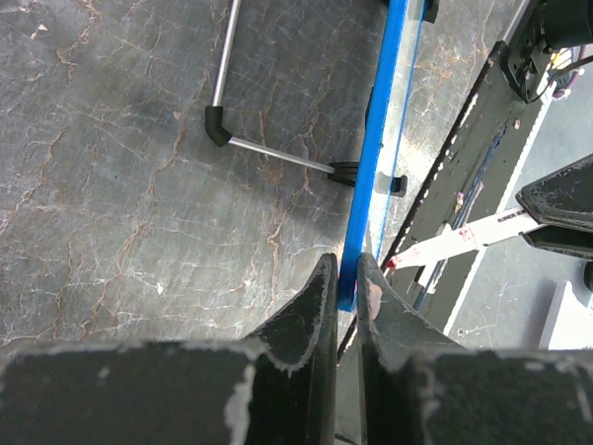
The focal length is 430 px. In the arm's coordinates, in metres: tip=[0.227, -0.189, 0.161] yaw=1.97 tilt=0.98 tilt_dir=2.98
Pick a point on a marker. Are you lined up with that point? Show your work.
Marker: at (510, 223)
Where the gripper would land if it went straight down: (197, 220)
Error right in the picture ≈ 0.043 m
Error up in the picture ≈ 0.014 m
Picture right, in the arm's axes = (cos(yaw), sin(yaw)) = (cos(1.97), sin(1.97)) = (-0.389, 0.921)
Picture up, in the arm's axes = (-sin(yaw), cos(yaw)) = (-0.921, -0.389)
Move = error right * picture right + error up * picture up = 0.043 * (-0.389, 0.921) + 0.014 * (-0.921, -0.389) = (-0.030, 0.034) m
Goal = tip + move = (0.227, -0.189) + (-0.030, 0.034) = (0.197, -0.155) m
Distance to move = sqrt((-0.030)^2 + 0.034^2) = 0.045 m
Lined up (within 0.02 m)? 0.045 >= 0.02, so no
